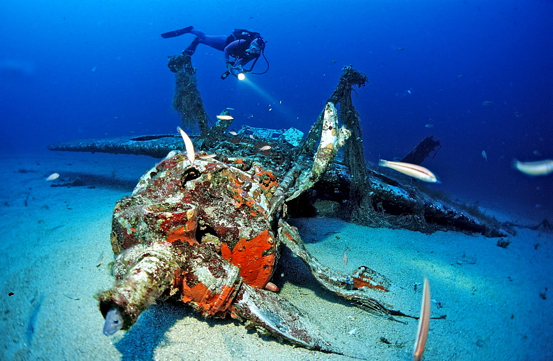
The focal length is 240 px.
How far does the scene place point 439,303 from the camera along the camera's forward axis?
3221mm

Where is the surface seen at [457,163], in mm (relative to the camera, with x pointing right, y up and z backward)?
(35957, 3349, -47031)

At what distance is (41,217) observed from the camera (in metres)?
4.56

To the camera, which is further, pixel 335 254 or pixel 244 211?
pixel 335 254

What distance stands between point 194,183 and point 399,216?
17.9 feet

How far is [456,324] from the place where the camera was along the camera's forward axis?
113 inches

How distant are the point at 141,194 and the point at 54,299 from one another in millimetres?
1268

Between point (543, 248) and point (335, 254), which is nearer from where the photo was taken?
point (335, 254)

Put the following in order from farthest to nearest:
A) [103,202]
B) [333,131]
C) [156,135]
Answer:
[156,135], [103,202], [333,131]

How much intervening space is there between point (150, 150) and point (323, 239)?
22.9 ft

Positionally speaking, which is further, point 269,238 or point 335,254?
point 335,254

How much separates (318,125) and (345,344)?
4333 mm

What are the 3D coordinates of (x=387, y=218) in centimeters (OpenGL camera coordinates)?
(278, -95, -593)

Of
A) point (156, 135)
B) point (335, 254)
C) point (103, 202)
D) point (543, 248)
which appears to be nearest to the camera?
point (335, 254)

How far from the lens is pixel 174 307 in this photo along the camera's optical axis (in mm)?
2371

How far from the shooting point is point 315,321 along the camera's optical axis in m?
2.50

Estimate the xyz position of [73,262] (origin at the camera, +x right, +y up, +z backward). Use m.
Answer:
(-2.53, -1.03, -2.96)

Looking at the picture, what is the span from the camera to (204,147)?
5.89 m

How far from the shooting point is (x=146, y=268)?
167cm

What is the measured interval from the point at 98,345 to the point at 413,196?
6.34m

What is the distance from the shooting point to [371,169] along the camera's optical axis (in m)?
8.11

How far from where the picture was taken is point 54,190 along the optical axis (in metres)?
6.90

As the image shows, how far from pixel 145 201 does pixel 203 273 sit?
0.90 meters
